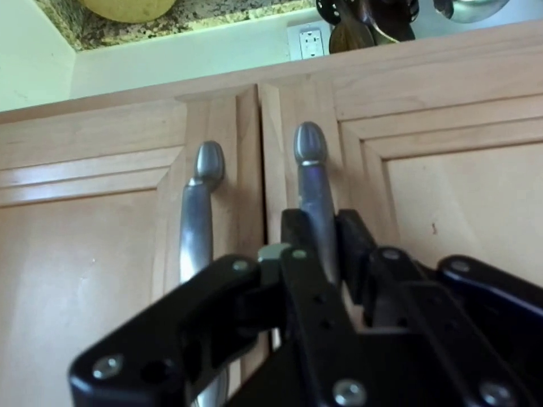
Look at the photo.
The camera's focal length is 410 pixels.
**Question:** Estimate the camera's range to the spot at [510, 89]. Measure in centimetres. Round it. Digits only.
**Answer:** 21

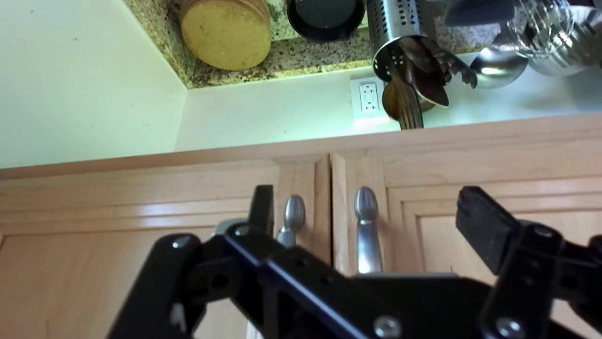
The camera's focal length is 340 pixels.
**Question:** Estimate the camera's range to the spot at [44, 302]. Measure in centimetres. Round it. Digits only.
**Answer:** 27

